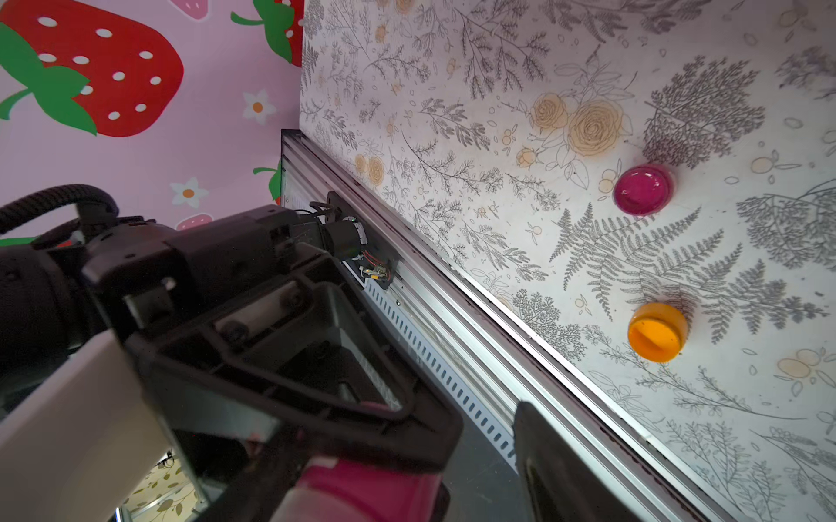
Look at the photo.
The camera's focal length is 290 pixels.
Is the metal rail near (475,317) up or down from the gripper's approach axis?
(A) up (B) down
(B)
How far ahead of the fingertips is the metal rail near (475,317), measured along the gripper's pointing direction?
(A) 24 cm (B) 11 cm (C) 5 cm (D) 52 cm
(A)
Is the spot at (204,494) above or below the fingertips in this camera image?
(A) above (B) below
(B)
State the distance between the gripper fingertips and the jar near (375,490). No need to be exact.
3 cm.
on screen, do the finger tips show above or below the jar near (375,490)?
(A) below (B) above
(B)
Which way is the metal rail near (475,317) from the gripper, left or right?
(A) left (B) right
(B)
